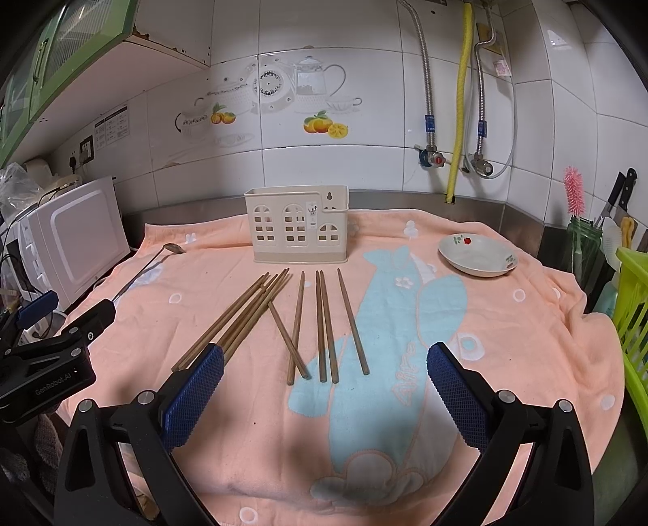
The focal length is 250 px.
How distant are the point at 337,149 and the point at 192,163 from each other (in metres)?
0.37

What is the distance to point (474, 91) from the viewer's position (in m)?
0.40

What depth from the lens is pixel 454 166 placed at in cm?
49.8

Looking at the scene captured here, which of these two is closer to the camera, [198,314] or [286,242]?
[198,314]

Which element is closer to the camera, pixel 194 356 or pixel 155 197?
pixel 194 356

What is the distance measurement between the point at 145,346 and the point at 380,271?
0.42 metres

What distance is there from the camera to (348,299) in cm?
38.3

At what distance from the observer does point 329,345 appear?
0.30 m

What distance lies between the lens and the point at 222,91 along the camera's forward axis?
17.10 inches

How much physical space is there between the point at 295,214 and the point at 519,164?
23.50 inches

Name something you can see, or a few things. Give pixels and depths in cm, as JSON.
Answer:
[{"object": "wooden chopsticks", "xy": [297, 325], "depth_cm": 33.1}, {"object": "small dish", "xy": [478, 256], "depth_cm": 48.3}]

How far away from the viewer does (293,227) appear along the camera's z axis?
455 millimetres

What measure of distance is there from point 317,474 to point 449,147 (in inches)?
25.82

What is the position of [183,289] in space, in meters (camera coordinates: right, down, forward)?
(-0.260, 0.027, 0.413)

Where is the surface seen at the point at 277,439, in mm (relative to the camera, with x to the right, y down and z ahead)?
(-43, 153, 194)

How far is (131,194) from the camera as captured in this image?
55.7 cm

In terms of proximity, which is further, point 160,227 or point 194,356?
point 160,227

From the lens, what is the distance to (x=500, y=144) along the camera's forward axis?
46.0 centimetres
